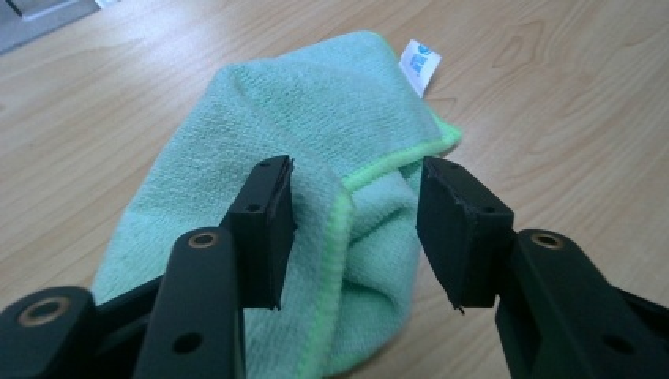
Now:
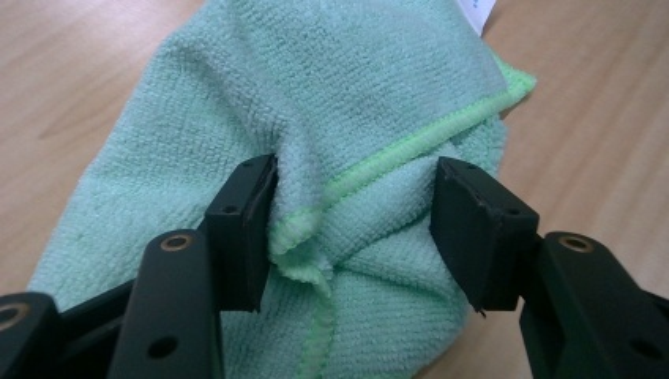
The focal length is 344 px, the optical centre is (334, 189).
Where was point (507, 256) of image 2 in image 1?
on the gripper
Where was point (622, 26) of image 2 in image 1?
out of view
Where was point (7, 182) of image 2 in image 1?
hidden
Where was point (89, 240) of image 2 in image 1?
moved
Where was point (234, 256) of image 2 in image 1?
on the gripper
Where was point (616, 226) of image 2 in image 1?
out of view
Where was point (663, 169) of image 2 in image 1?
out of view
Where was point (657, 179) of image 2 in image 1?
out of view
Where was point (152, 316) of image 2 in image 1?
on the gripper
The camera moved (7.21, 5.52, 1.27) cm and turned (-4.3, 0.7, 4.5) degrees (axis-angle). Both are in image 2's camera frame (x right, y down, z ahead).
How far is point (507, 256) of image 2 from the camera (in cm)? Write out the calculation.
In image 1: it moves with the camera, so can't triangulate
Depth by eye ≈ 7.2 cm
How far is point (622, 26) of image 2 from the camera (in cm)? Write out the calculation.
In image 1: out of view, so can't triangulate
Depth by eye ≈ 15.2 cm
